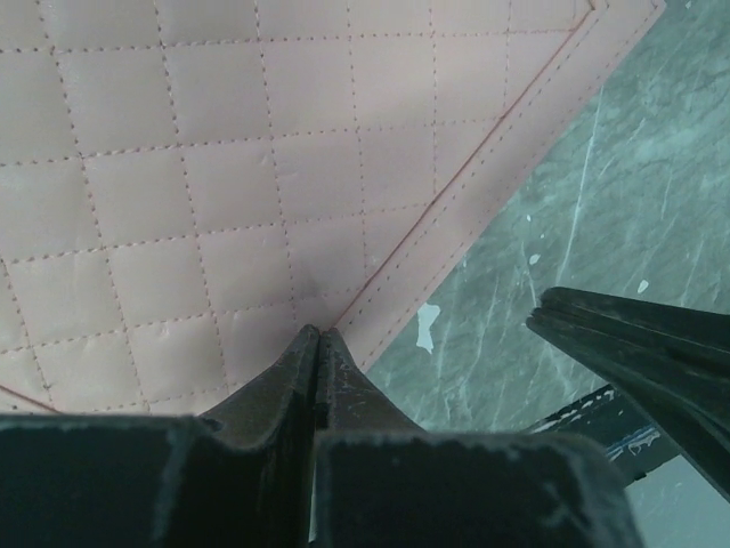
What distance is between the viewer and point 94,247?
0.404 ft

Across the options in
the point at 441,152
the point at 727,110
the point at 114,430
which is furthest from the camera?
the point at 727,110

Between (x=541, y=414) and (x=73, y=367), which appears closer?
(x=73, y=367)

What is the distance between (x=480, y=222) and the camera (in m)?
0.160

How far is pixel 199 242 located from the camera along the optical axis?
13.2 cm

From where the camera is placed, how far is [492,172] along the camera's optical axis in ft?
0.511

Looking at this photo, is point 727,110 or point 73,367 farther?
point 727,110

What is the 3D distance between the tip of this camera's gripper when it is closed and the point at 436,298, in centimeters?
16.1

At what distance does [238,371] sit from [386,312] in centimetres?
4.9

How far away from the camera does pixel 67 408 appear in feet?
0.439

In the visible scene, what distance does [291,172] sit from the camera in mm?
135

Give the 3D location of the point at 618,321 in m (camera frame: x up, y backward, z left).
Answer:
(-0.011, -0.114, -0.058)

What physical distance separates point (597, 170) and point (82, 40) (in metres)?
0.293

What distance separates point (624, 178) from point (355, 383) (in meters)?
0.295

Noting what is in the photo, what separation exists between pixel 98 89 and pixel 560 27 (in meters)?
0.131

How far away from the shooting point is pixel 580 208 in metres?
0.317

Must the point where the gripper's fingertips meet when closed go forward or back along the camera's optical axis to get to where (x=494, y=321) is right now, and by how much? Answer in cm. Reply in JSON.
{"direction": "forward", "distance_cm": 17.5}

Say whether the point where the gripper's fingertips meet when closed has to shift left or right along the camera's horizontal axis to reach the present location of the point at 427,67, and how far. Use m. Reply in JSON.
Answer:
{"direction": "right", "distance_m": 0.031}

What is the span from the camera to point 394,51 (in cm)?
13.5

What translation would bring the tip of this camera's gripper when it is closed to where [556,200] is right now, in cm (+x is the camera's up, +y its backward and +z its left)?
(6.3, -15.7, -12.9)

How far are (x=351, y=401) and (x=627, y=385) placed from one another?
0.079 meters

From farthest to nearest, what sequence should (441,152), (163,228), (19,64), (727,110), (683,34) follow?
(727,110) > (683,34) > (441,152) > (163,228) > (19,64)

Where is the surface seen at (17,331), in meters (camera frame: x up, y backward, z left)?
(-0.015, -0.123, 0.090)

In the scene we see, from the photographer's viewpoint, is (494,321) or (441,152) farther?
(494,321)

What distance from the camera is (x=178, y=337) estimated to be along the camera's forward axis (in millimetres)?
138

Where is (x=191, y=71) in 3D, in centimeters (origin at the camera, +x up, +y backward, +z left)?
(5.0, -11.9, 4.3)

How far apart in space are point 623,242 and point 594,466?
1.149ft
